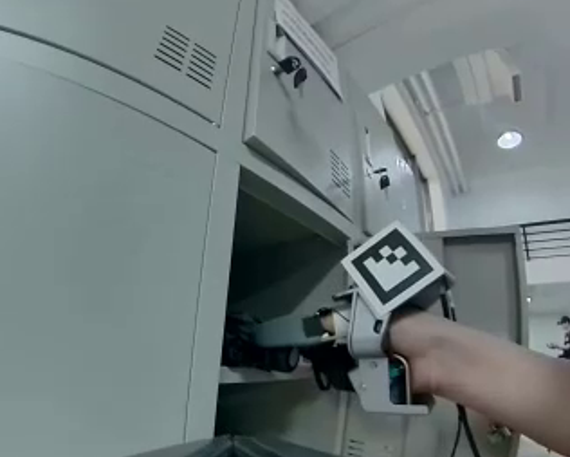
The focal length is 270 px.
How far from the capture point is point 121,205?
179mm

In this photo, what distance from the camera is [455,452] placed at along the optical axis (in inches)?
10.67

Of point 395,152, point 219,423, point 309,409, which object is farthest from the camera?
point 395,152

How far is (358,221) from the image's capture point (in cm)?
49.8

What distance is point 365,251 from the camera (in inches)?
9.98

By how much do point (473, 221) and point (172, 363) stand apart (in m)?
4.989

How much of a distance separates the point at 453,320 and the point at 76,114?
36.5 cm

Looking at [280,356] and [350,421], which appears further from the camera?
[350,421]

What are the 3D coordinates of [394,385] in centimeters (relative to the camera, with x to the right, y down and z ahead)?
(10.4, 13.2, 21.4)

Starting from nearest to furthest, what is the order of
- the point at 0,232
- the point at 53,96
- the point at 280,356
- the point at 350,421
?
the point at 0,232, the point at 53,96, the point at 280,356, the point at 350,421

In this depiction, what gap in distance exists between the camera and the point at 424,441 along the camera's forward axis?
0.949 feet

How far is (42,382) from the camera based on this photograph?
102mm

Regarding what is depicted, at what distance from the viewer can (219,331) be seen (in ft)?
0.713

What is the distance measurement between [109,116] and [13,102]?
0.232 ft

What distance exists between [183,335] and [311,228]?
0.873ft

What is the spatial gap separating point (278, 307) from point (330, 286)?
0.120 metres

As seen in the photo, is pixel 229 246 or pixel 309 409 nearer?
pixel 229 246

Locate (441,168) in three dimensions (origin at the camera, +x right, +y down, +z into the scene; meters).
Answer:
(2.359, -0.987, 4.173)

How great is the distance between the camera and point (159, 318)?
17.8cm

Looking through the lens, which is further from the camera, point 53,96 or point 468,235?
point 468,235

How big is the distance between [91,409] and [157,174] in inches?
7.23

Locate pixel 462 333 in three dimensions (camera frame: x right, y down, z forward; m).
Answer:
(0.164, 0.082, 0.220)

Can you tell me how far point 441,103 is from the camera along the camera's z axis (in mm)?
3390
